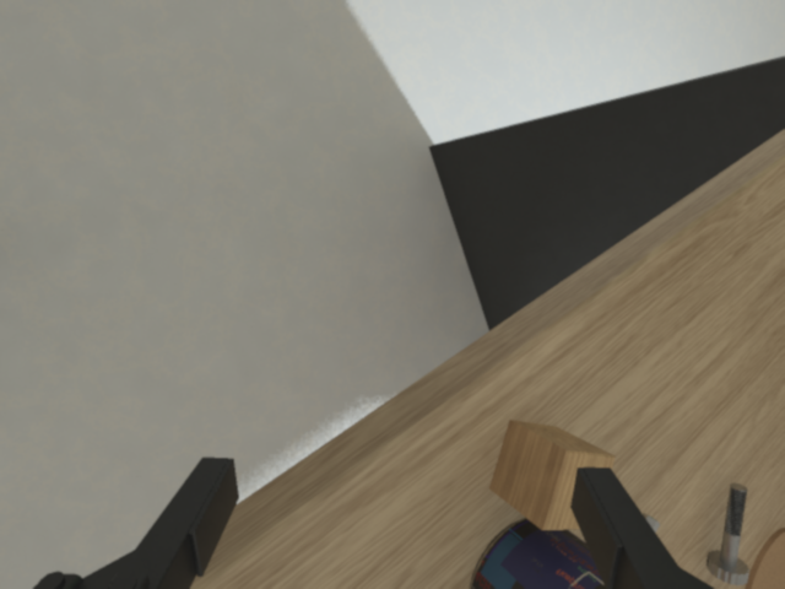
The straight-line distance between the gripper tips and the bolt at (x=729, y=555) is 0.323 metres.
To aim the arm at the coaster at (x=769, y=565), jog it 0.307 metres right and 0.246 metres down.
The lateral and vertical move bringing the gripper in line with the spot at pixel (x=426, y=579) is 0.010 metres right and 0.092 metres down.
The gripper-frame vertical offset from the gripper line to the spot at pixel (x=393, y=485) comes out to 0.040 metres down.
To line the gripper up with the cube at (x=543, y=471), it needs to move 0.058 metres right.
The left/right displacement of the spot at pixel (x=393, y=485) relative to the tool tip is 0.004 metres left.
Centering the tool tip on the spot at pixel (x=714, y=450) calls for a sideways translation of 0.214 metres right.
